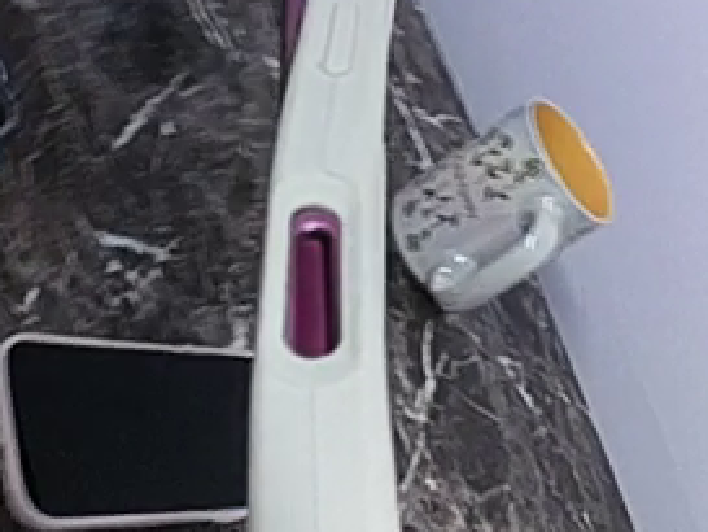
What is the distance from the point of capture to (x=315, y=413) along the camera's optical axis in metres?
0.07

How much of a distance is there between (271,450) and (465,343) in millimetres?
507

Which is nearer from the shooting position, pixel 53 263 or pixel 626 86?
pixel 53 263

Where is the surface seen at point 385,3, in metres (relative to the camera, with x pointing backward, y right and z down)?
(-0.121, 0.004, -0.037)

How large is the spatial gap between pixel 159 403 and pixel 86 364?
0.04m

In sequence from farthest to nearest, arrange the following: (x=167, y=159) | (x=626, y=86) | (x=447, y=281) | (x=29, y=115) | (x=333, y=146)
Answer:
(x=626, y=86) → (x=447, y=281) → (x=167, y=159) → (x=29, y=115) → (x=333, y=146)

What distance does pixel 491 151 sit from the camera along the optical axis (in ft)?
1.69

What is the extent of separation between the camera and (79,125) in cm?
40.3

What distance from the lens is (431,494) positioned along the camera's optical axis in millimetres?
477

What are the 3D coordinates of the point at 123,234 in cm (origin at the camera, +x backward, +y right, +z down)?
(-39.5, -10.5, -1.3)

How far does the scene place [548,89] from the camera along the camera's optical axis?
0.73m

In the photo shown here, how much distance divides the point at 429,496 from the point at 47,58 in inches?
11.86

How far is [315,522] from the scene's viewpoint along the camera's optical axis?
0.218 ft

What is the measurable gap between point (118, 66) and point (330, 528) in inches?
16.30

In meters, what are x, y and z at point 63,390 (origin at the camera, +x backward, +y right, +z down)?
(-0.326, -0.110, 0.049)

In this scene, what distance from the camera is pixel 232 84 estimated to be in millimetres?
509

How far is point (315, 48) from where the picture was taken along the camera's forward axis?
0.362 ft

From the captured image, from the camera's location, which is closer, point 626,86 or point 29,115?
point 29,115

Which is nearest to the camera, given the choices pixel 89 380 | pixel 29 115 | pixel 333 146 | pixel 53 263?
pixel 333 146

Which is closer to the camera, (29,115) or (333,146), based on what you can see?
(333,146)

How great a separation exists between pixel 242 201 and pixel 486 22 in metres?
0.40

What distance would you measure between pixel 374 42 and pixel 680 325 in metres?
0.60

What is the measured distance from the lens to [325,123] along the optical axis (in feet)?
0.33
